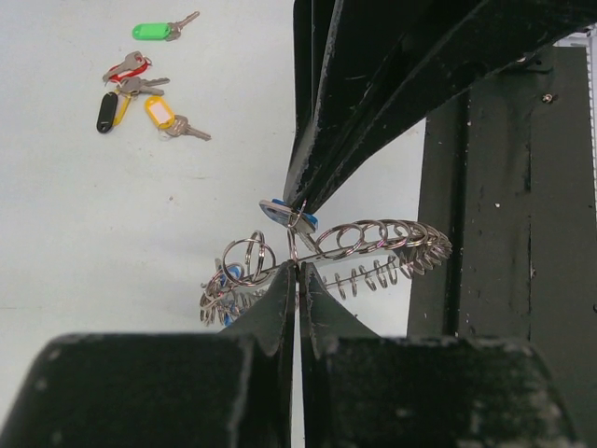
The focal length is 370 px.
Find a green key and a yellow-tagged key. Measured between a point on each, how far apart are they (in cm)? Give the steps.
Green key: at (145, 32), depth: about 43.5 cm
Yellow-tagged key: at (160, 112), depth: about 40.0 cm
Offset in the image plane: about 11.3 cm
Depth offset = 43.5 - 40.0 = 3.5 cm
Total distance = sqrt(offset in the image plane^2 + depth offset^2) = sqrt(11.3^2 + 3.5^2) = 11.8 cm
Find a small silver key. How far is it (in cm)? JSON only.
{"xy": [181, 128], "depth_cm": 39.4}
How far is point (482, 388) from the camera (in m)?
0.032
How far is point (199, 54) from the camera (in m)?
0.424
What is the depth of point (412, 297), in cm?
33.3
